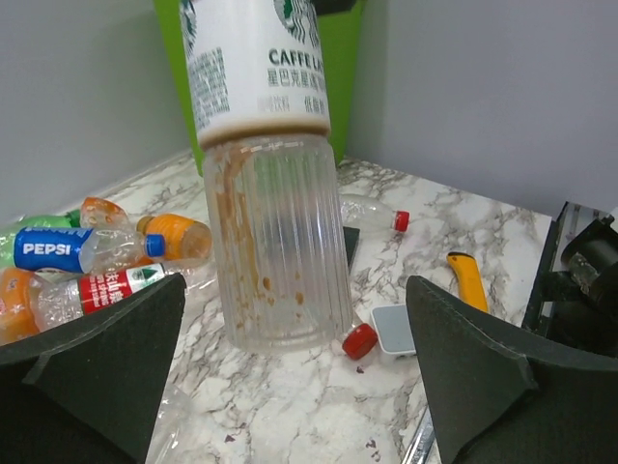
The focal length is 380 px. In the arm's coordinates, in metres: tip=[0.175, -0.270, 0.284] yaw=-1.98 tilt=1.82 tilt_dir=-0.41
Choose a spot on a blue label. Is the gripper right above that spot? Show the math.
Blue label: at (42, 246)
Going straight down, the gripper lands at: (295, 284)
Error right in the picture: about -0.320 m
Error up in the picture: about 0.253 m
Picture right, in the arm's axes = (cos(yaw), sin(yaw)) = (cos(-1.98), sin(-1.98)) = (-0.398, -0.917)
Picture up, in the arm's axes = (-sin(yaw), cos(yaw)) = (0.917, -0.398)
Move = error right * picture right + error up * picture up = -0.320 * (-0.398, -0.917) + 0.253 * (0.917, -0.398) = (0.359, 0.193) m
New position = tip + move = (0.175, -0.270) + (0.359, 0.193) = (0.534, -0.077) m
Length of the move = sqrt(0.359^2 + 0.193^2) = 0.408 m
Lined up (within 0.02 m)? 0.408 >= 0.02, so no
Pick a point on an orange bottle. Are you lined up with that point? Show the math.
Orange bottle: at (187, 236)
Going straight down, the gripper lands at: (295, 284)
Error right in the picture: about -0.162 m
Error up in the picture: about 0.310 m
Picture right, in the arm's axes = (cos(yaw), sin(yaw)) = (cos(-1.98), sin(-1.98)) = (-0.398, -0.917)
Picture up, in the arm's axes = (-sin(yaw), cos(yaw)) = (0.917, -0.398)
Move = error right * picture right + error up * picture up = -0.162 * (-0.398, -0.917) + 0.310 * (0.917, -0.398) = (0.349, 0.025) m
New position = tip + move = (0.175, -0.270) + (0.349, 0.025) = (0.524, -0.245) m
Length of the move = sqrt(0.349^2 + 0.025^2) = 0.350 m
Lined up (within 0.02 m)? 0.350 >= 0.02, so no
